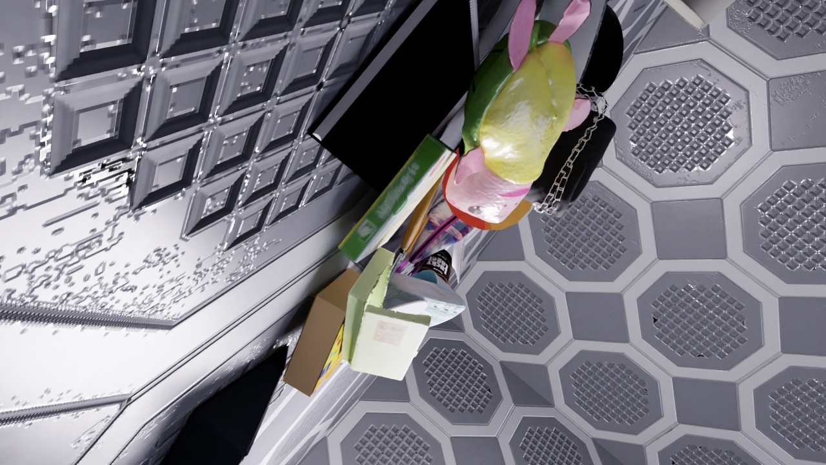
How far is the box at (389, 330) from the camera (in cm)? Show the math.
Edges: (385, 249), (385, 377)
Real span ≈ 14.4 cm
Apparent span = 377 − 249 = 128 px
Focal length ≈ 590 px
Depth = focal length × real span ÷ apparent span = 590 × 14.4 ÷ 128 = 66.4 cm
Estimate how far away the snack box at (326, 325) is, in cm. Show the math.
Edges: (353, 268), (301, 392)
Real span ≈ 15.9 cm
Apparent span = √((353 − 301)² + (392 − 268)²) = 134 px
Depth = focal length × real span ÷ apparent span = 590 × 15.9 ÷ 134 = 70.0 cm
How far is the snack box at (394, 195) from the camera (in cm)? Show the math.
Edges: (443, 144), (351, 260)
Real span ≈ 15.1 cm
Apparent span = √((443 − 351)² + (260 − 144)²) = 148 px
Depth = focal length × real span ÷ apparent span = 590 × 15.1 ÷ 148 = 60.2 cm
